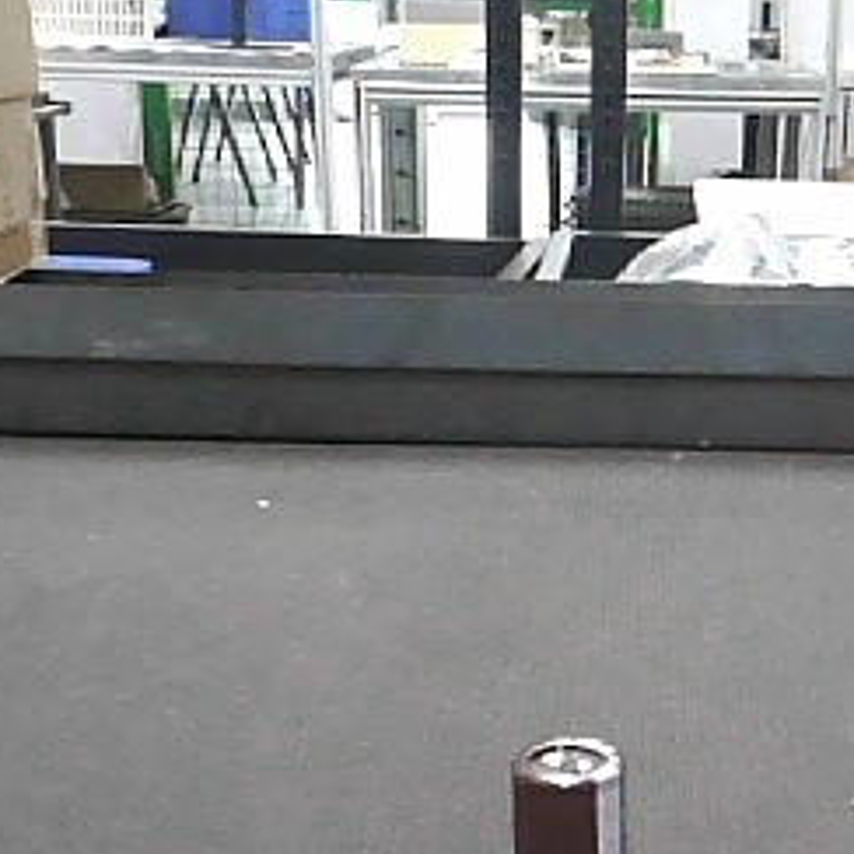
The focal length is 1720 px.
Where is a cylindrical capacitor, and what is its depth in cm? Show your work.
Pixel: (565, 775)
Endpoints: (516, 831), (621, 831)
Span in pixels = 621 - 516 = 105 px
Physical span ≈ 2.7 cm
Depth = focal length * physical span / span in pixels = 1720 * 2.7 / 105 = 44.2 cm
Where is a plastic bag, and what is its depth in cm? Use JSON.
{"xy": [736, 250], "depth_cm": 167.0}
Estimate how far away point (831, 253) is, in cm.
167.4
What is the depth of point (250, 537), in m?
0.758
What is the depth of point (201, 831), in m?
0.504
